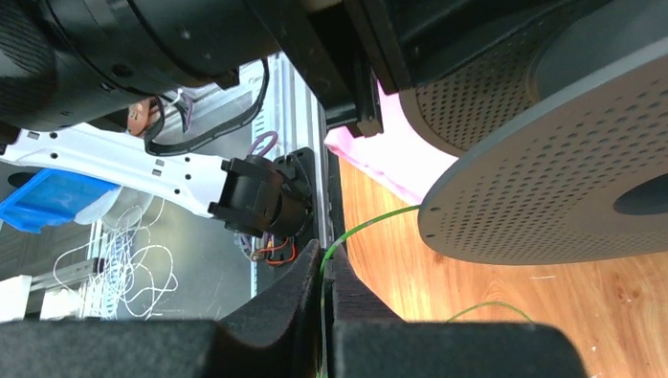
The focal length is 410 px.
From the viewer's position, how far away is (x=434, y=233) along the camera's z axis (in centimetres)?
15.8

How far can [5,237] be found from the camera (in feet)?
10.84

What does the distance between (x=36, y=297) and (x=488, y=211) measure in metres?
1.07

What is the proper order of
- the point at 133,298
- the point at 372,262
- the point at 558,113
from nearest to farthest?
the point at 558,113
the point at 372,262
the point at 133,298

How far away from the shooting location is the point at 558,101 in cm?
8.6

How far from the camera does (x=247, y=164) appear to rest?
1.486 ft

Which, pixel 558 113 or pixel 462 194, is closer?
pixel 558 113

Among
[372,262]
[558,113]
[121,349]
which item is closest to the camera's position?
[121,349]

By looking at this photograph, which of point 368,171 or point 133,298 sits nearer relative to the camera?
point 368,171

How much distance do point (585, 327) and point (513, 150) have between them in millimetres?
337

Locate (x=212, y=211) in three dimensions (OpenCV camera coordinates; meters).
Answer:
(-0.125, 0.024, 0.427)

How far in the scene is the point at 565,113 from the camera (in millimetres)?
88

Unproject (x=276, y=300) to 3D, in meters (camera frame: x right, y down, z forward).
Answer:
(-0.013, 0.025, 0.090)

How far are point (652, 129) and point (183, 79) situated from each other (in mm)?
126

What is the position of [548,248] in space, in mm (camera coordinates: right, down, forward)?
(102, 28, 191)

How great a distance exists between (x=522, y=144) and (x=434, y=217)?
49 millimetres

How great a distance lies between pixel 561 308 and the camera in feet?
1.21

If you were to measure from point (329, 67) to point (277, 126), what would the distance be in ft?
1.81

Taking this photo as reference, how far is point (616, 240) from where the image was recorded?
0.19 meters

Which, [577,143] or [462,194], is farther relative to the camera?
[462,194]

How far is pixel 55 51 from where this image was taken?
0.381 feet

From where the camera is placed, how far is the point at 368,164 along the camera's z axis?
0.52 metres

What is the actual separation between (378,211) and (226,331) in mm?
474
